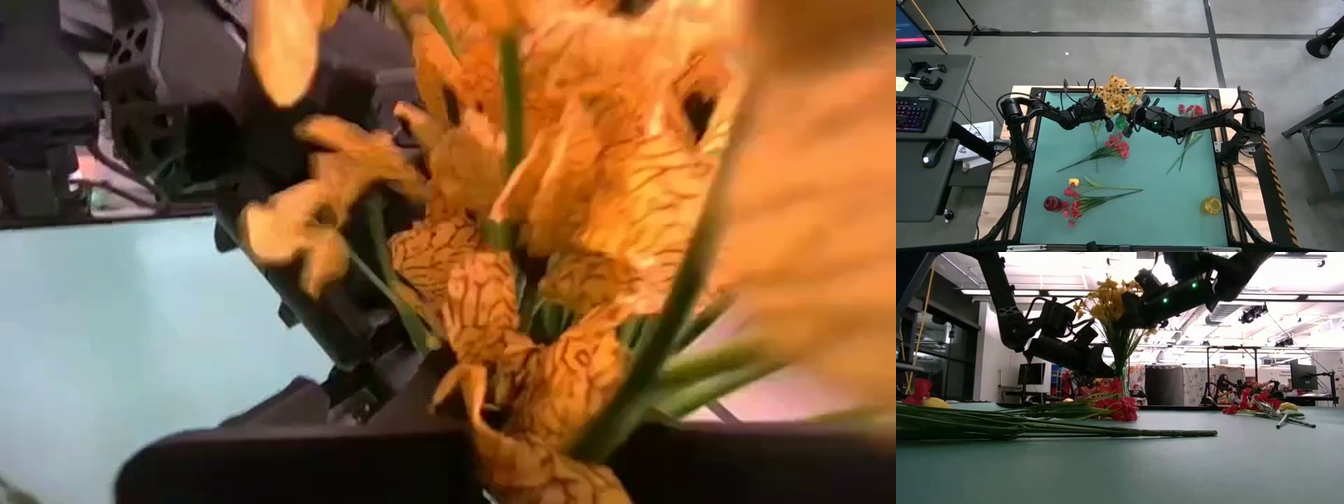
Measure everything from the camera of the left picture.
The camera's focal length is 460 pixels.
Which lies at the greater depth: the orange-yellow blossom heads near (560, 378) or the point at (197, 39)?
the point at (197, 39)
Checking: how far is the point at (338, 353) from my camera right now?
16.2 centimetres
what is distance between the orange-yellow blossom heads near (560, 378) and the point at (338, 353)
11.0 centimetres
Is it the case that the point at (350, 406) is closer to the camera than the point at (182, 264)?
yes
Along the viewing direction, how far away is the point at (262, 101)?
16.5 centimetres
What is the distance between the camera and the point at (413, 395)?
6.5 centimetres
Depth reading at the point at (222, 203)?
18.2 centimetres
Can you estimate how far the point at (350, 406) is from the point at (182, 264)?
27.9 centimetres
